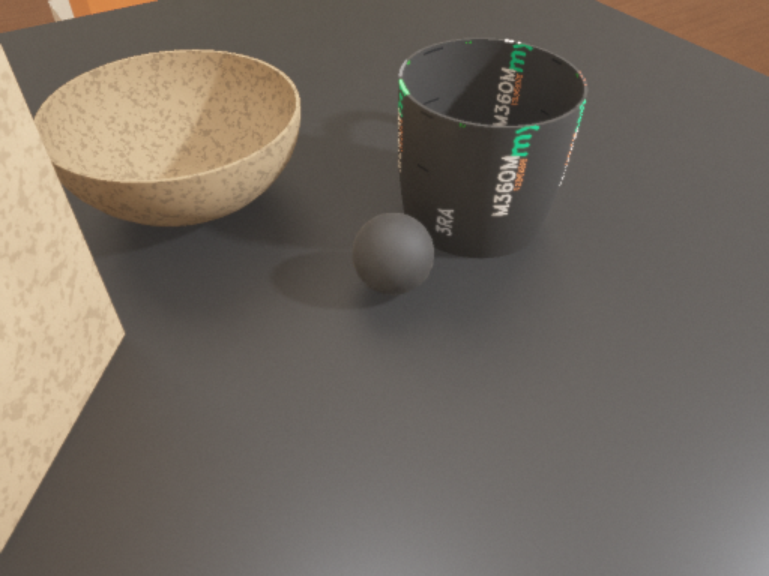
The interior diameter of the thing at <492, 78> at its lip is 8.7 cm.
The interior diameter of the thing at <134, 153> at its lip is 13.0 cm.
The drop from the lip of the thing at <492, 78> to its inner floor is 7.9 cm.
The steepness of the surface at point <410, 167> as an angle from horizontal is 87 degrees.
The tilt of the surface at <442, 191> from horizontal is 87 degrees.
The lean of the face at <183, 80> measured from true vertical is 17 degrees.
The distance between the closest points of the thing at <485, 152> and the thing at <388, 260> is 1.3 cm.
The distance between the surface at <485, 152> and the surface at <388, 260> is 6.5 cm.
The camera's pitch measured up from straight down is 45 degrees.
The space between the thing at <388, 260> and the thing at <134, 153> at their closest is 5.5 cm.
